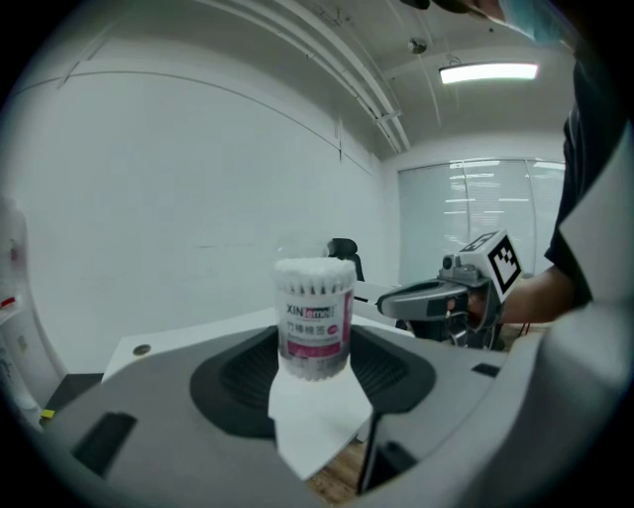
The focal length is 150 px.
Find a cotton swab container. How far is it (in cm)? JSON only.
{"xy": [315, 288], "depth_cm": 7.6}
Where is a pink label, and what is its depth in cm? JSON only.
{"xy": [307, 351], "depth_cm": 8.0}
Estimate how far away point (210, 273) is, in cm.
69.6
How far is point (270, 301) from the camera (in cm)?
96.8
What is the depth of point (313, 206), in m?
1.223
